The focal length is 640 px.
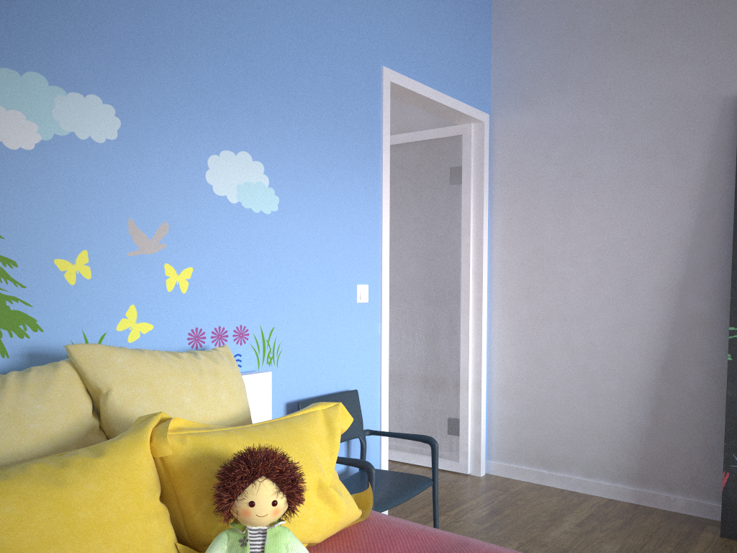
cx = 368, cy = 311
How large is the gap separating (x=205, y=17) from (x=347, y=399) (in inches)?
60.9

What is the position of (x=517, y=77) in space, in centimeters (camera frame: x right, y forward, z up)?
(85, 365, 134)

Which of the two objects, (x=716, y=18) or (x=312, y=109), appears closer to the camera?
(x=312, y=109)

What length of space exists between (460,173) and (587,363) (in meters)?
1.31

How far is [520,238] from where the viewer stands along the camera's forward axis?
367 cm

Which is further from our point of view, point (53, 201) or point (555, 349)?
point (555, 349)

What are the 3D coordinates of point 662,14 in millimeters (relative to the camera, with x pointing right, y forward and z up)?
(1461, 3167, 1475)

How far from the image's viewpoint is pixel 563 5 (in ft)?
11.4

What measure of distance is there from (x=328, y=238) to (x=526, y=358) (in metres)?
1.57

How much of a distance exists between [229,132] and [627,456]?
2549 millimetres

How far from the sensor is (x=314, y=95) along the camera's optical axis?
258 centimetres

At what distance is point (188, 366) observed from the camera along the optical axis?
70.2 inches

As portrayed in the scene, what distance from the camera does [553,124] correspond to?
3.52 m

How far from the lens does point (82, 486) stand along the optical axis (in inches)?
47.2

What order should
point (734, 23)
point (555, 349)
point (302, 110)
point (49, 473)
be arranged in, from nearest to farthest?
point (49, 473) → point (302, 110) → point (734, 23) → point (555, 349)

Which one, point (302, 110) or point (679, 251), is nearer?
point (302, 110)

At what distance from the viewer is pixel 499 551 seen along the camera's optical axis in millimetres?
1593

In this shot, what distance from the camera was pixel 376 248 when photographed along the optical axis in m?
2.92

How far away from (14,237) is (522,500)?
2.69 metres

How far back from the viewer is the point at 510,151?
3.69m

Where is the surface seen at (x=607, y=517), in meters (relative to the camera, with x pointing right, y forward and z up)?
(1.16, 3.11, -1.00)

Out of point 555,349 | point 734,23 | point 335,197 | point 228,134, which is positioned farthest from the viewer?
point 555,349

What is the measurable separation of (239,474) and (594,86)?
9.72 ft
